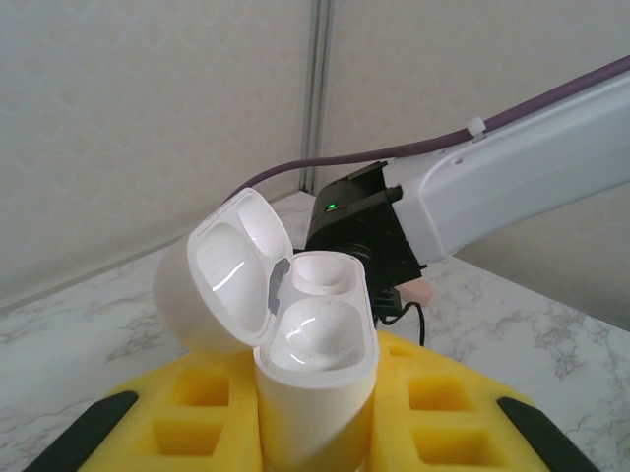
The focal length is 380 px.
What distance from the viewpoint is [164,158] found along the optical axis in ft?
2.119

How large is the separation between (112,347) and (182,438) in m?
0.489

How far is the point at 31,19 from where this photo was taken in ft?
1.426

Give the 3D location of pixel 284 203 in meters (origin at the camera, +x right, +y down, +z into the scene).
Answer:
(-0.063, -0.072, 0.861)

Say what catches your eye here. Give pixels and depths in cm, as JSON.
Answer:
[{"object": "white case", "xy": [315, 339], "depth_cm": 7.0}]

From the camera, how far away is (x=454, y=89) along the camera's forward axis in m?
0.695

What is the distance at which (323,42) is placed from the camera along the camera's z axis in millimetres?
804

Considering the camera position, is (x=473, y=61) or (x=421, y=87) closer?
(x=473, y=61)

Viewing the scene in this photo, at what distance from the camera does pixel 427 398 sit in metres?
0.068

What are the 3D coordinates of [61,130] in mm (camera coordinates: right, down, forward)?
(-334, -139, 504)

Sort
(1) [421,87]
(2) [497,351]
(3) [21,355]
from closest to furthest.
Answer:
(3) [21,355], (2) [497,351], (1) [421,87]

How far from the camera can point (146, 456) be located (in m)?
0.048

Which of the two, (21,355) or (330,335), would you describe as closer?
(330,335)

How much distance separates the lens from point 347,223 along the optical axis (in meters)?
0.220

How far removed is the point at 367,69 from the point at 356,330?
2.647ft

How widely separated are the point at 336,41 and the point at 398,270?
719 mm

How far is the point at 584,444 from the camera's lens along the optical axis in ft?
1.367

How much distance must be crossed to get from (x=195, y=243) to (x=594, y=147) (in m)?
0.217
